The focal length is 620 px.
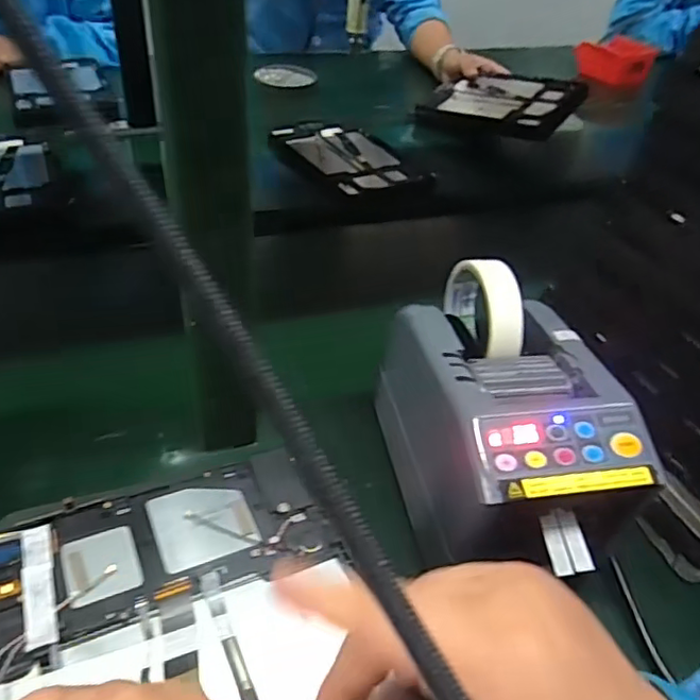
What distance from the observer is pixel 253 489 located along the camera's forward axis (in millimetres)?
293

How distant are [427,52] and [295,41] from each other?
30.5 centimetres

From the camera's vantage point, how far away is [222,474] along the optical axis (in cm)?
29.7

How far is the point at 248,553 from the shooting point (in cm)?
26.3

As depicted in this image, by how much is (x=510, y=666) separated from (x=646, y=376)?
362 mm

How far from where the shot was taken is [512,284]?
1.305 ft

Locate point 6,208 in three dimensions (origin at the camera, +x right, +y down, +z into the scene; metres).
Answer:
(-0.399, -0.163, 0.720)

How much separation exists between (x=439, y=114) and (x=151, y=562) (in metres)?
0.97

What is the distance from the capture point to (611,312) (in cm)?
49.4

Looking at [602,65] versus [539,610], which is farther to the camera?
[602,65]

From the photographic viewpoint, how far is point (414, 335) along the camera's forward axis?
1.337 ft

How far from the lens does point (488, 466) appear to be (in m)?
0.32

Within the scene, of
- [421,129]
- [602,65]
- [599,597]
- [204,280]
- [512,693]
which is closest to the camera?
[204,280]

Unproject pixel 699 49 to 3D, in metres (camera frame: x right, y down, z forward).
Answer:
(0.222, -0.190, 0.400)

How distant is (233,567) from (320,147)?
2.623 ft

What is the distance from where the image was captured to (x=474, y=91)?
1.10m

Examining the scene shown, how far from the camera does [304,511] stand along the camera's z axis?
0.932 ft

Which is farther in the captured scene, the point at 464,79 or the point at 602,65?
the point at 602,65

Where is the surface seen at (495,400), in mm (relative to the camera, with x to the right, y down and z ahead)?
(83, 29, 350)

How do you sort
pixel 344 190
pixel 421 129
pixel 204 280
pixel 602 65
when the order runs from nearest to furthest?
pixel 204 280 → pixel 344 190 → pixel 421 129 → pixel 602 65

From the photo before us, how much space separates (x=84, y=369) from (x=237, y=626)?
38.8cm

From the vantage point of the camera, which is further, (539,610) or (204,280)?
(539,610)

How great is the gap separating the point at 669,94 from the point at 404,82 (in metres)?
1.09
